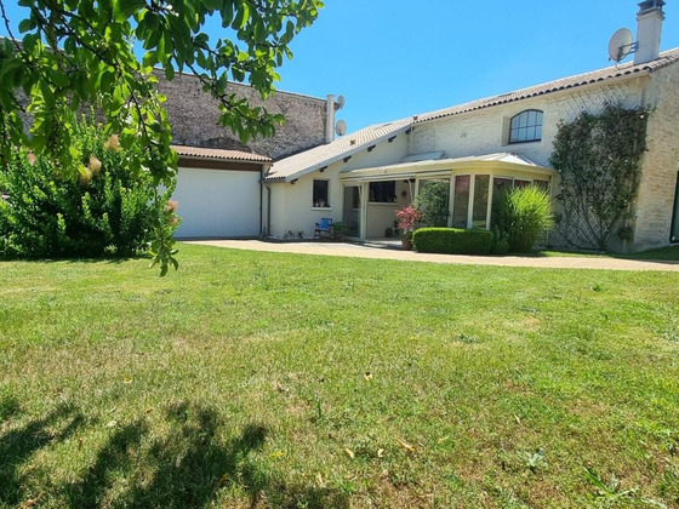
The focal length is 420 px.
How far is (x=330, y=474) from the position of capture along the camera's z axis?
2060 mm

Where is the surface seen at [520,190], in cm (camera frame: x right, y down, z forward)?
(546, -195, 1344)

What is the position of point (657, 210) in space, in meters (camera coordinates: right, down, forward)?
(10.40, -1.46, 14.97)

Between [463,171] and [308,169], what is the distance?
588 centimetres

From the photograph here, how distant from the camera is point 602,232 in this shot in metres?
14.3

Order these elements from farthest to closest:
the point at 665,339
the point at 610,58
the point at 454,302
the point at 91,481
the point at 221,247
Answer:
1. the point at 610,58
2. the point at 221,247
3. the point at 454,302
4. the point at 665,339
5. the point at 91,481

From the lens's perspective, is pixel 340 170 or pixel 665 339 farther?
pixel 340 170

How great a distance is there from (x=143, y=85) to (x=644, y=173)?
1551 cm

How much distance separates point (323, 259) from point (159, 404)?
25.0 ft

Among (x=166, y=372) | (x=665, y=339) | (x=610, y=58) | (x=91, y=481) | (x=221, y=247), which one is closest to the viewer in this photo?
(x=91, y=481)

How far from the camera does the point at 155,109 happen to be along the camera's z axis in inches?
105

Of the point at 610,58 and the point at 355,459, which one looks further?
the point at 610,58

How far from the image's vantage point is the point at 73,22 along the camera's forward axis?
1726 millimetres

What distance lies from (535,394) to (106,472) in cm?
263

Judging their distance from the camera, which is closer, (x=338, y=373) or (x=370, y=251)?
(x=338, y=373)

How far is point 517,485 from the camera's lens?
6.78 feet

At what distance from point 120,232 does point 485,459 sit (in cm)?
917

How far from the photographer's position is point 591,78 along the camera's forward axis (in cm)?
1498

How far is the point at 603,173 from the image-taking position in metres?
14.1

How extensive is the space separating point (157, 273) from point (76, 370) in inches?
171

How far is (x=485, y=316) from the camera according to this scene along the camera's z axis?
16.3ft

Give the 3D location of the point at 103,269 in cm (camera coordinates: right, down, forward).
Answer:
(-437, 28, 737)

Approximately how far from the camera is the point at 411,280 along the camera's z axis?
7323 mm
